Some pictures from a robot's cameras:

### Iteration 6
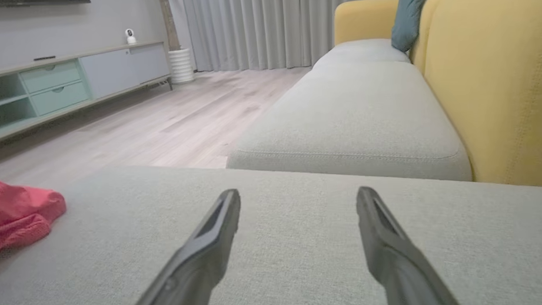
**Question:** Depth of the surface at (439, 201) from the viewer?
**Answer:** The surface at (439, 201) sits 356 mm from the camera.

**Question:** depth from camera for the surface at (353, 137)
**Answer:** Measured from the camera, the surface at (353, 137) is 649 mm away.

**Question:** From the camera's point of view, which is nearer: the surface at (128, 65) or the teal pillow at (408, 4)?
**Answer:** Between the teal pillow at (408, 4) and the surface at (128, 65), the nearer to the camera turns out to be the teal pillow at (408, 4).

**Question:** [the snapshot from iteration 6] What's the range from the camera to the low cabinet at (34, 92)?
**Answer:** The camera sees the low cabinet at (34, 92) at a depth of 2011 mm.


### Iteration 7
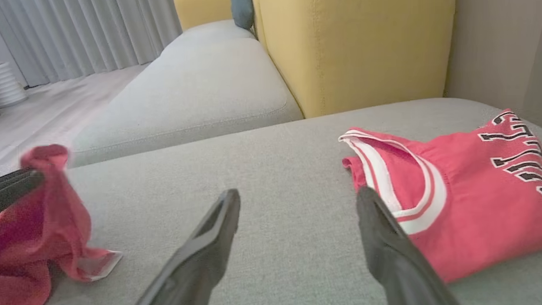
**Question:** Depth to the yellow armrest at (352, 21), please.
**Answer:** The estimated depth of the yellow armrest at (352, 21) from the camera is 536 mm.

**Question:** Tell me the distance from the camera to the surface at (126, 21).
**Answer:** The picture puts the surface at (126, 21) at a depth of 3473 mm.

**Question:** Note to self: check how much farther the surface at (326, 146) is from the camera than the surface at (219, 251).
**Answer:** From the viewpoint, the surface at (326, 146) is farther than the surface at (219, 251) by approximately 300 mm.


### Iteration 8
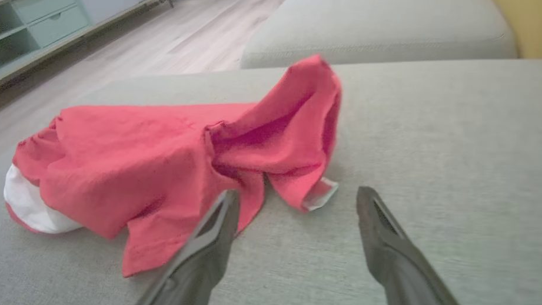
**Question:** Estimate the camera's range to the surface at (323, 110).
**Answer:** The distance between the lens and the surface at (323, 110) is 198 mm.

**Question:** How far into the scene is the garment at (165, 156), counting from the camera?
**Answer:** Judging by eye, the garment at (165, 156) is 214 mm from the camera.

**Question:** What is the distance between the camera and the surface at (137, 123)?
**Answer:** From the viewpoint of this photo, the surface at (137, 123) is 274 mm away.

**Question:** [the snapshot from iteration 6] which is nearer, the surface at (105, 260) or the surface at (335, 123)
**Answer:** Of the two, the surface at (105, 260) and the surface at (335, 123), the one nearest the camera is the surface at (105, 260).

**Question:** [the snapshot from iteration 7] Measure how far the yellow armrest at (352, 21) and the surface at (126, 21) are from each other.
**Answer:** The direct distance between the yellow armrest at (352, 21) and the surface at (126, 21) works out to 3645 mm.

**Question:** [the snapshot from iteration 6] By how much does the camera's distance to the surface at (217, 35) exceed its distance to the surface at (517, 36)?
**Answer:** Along the depth axis, the surface at (217, 35) lies beyond the surface at (517, 36) by 3588 mm.

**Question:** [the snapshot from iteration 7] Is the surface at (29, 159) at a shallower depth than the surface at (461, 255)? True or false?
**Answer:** False

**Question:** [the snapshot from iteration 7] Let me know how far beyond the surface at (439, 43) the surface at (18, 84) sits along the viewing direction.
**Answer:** Along the depth axis, the surface at (18, 84) lies beyond the surface at (439, 43) by 2469 mm.

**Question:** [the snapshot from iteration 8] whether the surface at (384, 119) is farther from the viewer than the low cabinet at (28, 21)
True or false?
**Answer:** False

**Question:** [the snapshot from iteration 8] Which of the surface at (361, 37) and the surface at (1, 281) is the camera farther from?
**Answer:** Of the pair the surface at (361, 37) and the surface at (1, 281), the one farther out is the surface at (361, 37).

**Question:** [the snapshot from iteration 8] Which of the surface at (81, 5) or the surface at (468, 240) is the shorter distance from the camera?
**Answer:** Of the surface at (81, 5) and the surface at (468, 240), the camera is closer to the surface at (468, 240).

